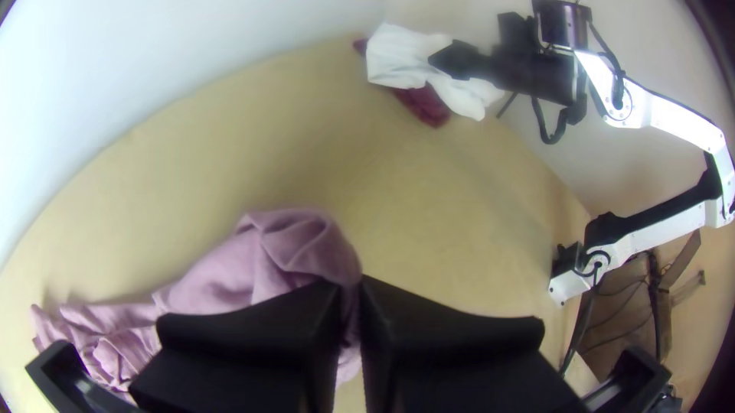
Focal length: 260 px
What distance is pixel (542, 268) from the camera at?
About 13.3 inches.

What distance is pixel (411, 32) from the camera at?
About 17.4 inches.

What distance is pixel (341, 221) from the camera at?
About 12.1 inches.

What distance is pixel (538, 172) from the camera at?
About 18.1 inches.

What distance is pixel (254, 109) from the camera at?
About 14.6 inches.

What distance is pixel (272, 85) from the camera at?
About 16.0 inches.

